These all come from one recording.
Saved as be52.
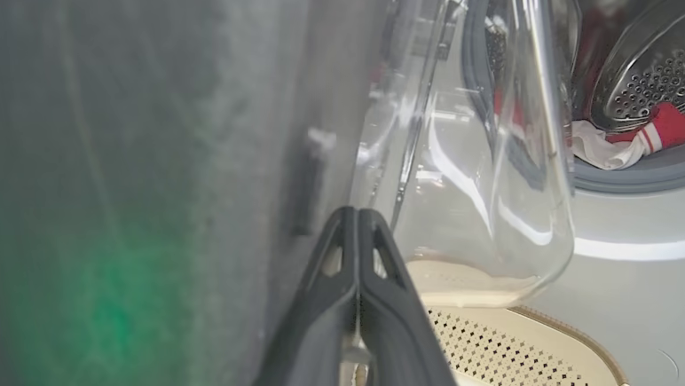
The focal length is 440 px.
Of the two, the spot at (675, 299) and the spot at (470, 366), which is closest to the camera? the spot at (675, 299)
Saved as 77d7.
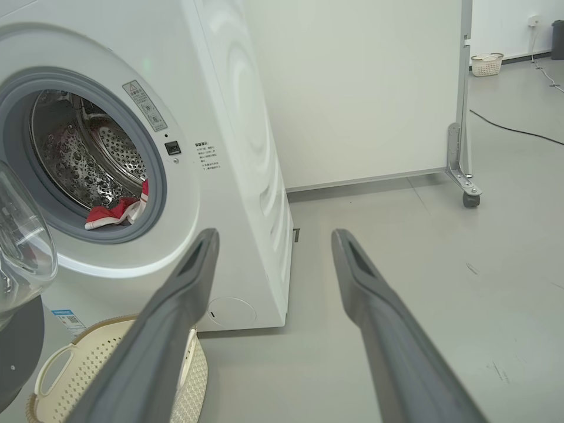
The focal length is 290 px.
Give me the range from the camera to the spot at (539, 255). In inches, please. 29.3 in
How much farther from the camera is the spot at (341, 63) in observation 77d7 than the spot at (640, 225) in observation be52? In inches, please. 18.3 in
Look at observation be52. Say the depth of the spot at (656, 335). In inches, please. 19.7 in
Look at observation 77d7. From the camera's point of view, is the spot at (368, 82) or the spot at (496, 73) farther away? the spot at (496, 73)
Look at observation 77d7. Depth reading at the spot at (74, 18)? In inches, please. 14.7 in
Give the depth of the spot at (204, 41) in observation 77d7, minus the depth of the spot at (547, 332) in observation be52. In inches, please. -4.7 in
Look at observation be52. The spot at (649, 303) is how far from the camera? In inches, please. 19.1 in
